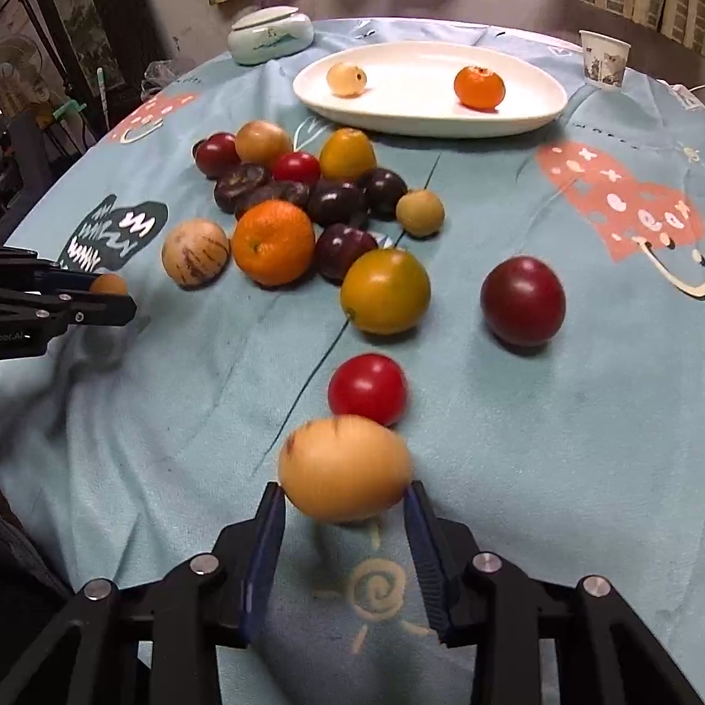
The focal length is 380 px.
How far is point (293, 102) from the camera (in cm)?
29.1
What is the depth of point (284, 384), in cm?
17.1
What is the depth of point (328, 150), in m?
0.20
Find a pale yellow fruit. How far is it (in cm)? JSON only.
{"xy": [345, 469], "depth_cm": 10.9}
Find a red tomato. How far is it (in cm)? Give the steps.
Location: (368, 390)
Endpoints: (331, 378), (408, 396)
Size in pixels = √((408 - 331)² + (396 - 378)²) = 79 px
Physical size ≈ 3.1 cm
Distance from the camera = focal length · physical size / size in pixels = 380 · 3.1 / 79 = 14.9 cm
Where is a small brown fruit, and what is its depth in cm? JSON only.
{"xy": [109, 283], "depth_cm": 17.7}
